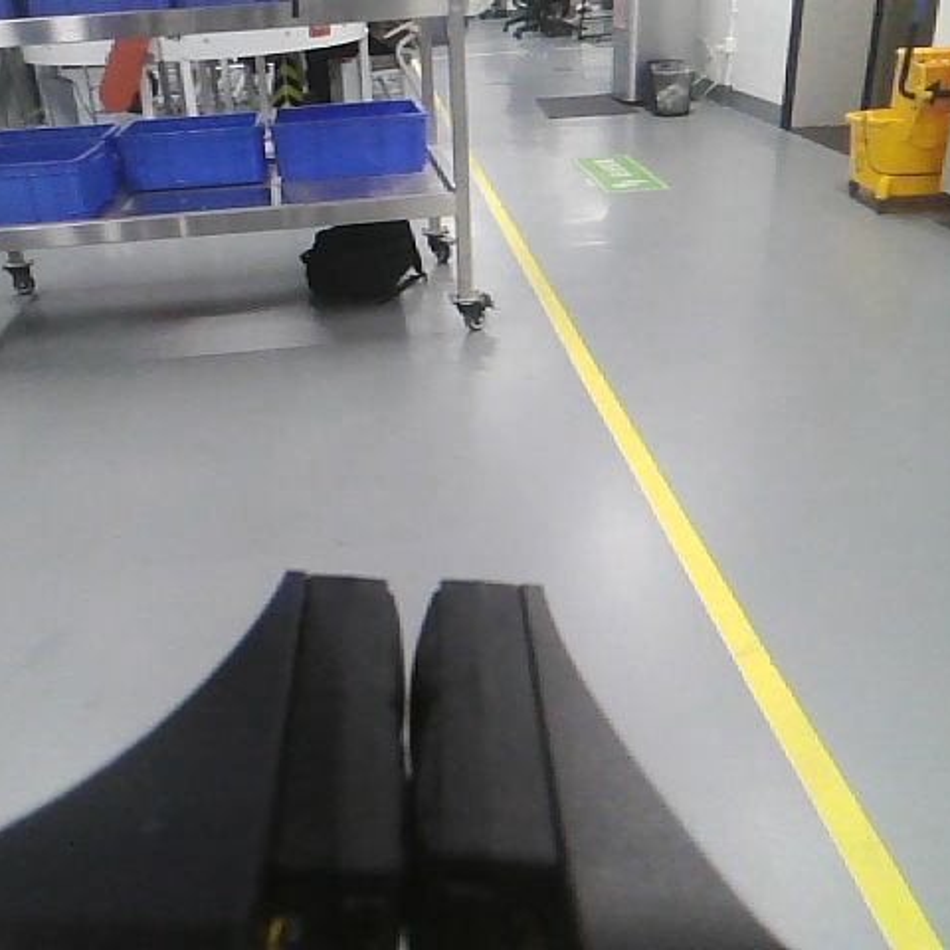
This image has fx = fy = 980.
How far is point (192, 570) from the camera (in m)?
1.729
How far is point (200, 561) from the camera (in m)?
1.755
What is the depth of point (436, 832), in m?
0.079
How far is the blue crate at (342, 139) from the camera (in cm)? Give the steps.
True size ≈ 43.2 cm
Opposite edges: (276, 144), (426, 134)
Size in pixels = sqrt((426 - 276)^2 + (144 - 134)^2) = 150 px
Depth = focal length * true size / size in pixels = 980 * 43.2 / 150 = 282.2 cm
